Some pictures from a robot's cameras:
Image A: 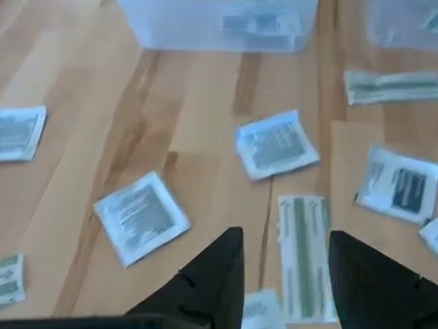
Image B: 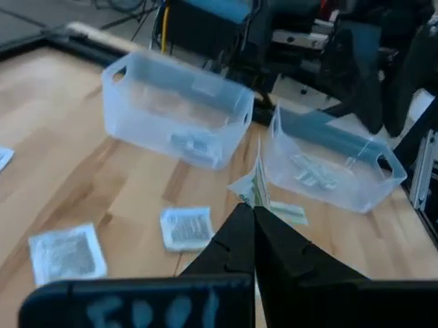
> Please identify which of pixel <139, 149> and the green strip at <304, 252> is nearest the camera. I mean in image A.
the green strip at <304, 252>
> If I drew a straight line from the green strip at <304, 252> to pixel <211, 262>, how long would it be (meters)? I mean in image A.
0.175 metres
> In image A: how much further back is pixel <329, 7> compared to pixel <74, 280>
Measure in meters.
0.146 metres
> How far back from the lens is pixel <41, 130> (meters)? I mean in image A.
0.335 metres
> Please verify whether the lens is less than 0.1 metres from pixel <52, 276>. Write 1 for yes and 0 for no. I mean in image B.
0
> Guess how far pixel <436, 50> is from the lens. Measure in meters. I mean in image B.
0.204 metres
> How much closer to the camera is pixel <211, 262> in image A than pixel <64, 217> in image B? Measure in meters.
0.203 metres
